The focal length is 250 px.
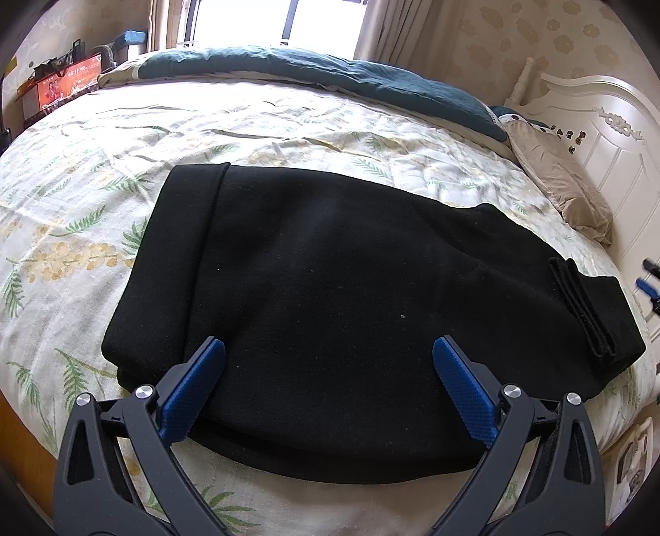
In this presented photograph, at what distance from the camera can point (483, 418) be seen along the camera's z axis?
0.060m

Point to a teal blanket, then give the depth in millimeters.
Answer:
(371, 70), 615 millimeters

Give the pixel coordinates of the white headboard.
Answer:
[611,136]

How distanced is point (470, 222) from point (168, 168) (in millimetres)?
285

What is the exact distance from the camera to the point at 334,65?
1.862 feet

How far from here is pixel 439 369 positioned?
0.103 metres

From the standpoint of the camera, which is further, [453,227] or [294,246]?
[453,227]

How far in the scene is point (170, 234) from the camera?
0.395 ft

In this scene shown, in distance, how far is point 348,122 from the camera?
1.343 feet

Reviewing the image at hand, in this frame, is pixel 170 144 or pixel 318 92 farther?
pixel 318 92

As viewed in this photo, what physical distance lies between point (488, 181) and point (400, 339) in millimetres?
420

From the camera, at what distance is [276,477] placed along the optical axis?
80 millimetres

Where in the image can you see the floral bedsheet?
[83,215]

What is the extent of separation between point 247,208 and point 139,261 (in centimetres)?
7.0

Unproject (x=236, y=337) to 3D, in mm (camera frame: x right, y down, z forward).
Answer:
(-41, 31, 104)

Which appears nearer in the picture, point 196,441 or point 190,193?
point 196,441

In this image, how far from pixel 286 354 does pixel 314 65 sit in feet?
2.463

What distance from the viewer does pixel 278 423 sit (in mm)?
84

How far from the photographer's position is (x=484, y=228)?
21.5cm

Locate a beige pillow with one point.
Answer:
[557, 173]

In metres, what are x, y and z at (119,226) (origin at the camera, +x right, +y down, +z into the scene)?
(-0.151, -0.029, 0.135)
